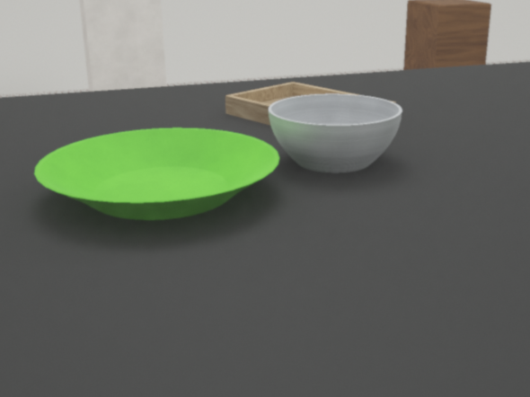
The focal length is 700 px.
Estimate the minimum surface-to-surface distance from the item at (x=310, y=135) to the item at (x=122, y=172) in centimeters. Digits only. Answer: 1.3
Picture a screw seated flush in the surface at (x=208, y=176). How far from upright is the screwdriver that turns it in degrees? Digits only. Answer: 0
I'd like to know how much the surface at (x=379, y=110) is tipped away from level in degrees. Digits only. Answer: 79
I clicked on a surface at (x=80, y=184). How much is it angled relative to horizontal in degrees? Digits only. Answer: 27
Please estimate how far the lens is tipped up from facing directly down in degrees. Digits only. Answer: 69
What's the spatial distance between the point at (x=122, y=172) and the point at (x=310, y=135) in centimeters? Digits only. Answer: 13.7
